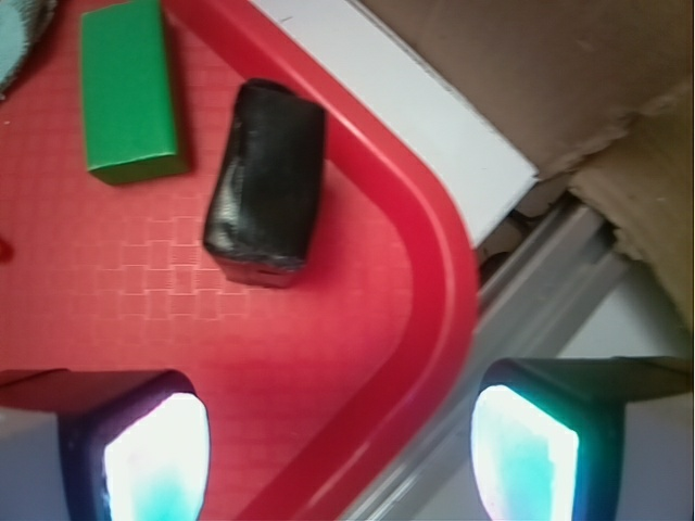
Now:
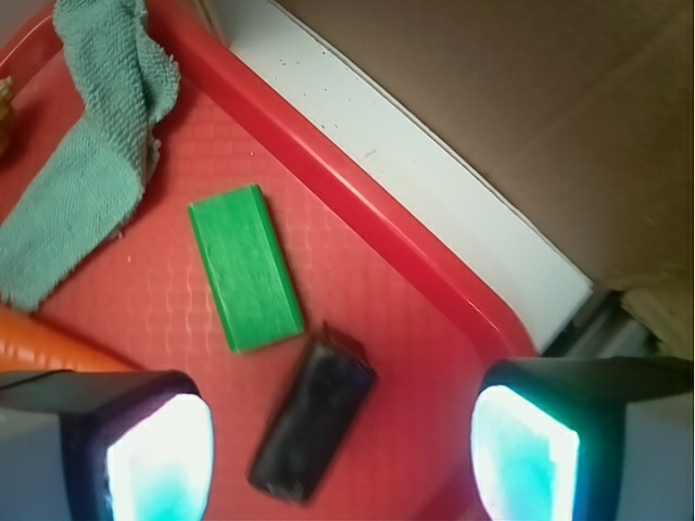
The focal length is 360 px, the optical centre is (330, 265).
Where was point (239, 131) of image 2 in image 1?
out of view
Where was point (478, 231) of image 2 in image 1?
[406, 105]
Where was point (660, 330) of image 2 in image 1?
[617, 216]
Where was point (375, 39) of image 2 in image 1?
out of view
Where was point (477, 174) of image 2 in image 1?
[407, 45]
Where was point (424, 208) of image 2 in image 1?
[344, 77]
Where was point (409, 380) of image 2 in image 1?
[317, 264]
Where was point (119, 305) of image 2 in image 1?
out of view
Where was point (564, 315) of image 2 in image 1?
[503, 203]
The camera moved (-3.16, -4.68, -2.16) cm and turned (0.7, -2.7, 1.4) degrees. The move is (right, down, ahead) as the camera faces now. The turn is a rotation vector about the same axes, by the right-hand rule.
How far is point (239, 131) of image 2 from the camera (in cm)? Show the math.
Same point in image 1: out of view, so can't triangulate
Depth by eye ≈ 15.8 cm
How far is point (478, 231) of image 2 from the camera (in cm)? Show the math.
Same point in image 1: (406, 105)
Lens distortion: small
Without the rotation = (406, 105) rotated by (-0.7, 2.7, -1.4) degrees = (420, 107)
Shift in y = 107 - 231 = -124 px
Pixels from centre = 107 - 265 = -158 px
Depth = (focal length * move down - pixels from centre * move ahead) / shift = (360 * (-4.68) - (-158) * (-2.16)) / (-124) = (-1684.8 - 341.28) / (-124) = -2026.08 / (-124) = 16.3 cm
